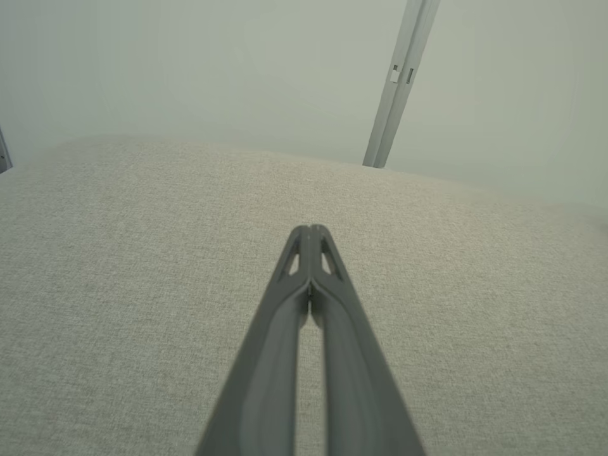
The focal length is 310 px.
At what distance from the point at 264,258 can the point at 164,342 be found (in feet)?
0.344

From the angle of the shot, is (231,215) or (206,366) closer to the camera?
(206,366)

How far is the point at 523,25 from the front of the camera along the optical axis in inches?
26.56

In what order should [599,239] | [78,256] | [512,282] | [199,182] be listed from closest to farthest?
1. [78,256]
2. [512,282]
3. [199,182]
4. [599,239]

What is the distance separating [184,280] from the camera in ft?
0.811

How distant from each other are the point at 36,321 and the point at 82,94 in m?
0.764

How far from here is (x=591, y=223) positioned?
47.5cm

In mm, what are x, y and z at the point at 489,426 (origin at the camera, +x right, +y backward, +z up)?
(123, -203, -131)

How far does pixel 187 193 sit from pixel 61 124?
27.90 inches

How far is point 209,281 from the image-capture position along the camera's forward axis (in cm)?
25.0

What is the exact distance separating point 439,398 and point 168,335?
0.189 m

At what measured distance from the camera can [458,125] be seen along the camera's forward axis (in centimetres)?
80.9

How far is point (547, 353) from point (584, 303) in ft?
0.332

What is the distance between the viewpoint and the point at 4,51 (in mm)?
669

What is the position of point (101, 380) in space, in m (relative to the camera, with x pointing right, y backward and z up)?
(-0.122, -0.184, -0.092)

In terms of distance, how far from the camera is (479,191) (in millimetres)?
503

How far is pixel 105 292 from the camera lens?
0.228 meters

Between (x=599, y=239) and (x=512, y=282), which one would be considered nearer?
(x=512, y=282)

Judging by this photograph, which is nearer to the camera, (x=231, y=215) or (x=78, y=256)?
(x=78, y=256)

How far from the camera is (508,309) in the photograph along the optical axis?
27.8 centimetres

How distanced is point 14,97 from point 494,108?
1233mm

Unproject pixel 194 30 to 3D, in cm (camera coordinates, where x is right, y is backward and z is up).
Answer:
(-24.6, -66.7, 44.3)

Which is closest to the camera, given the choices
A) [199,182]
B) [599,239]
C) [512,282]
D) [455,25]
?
[512,282]
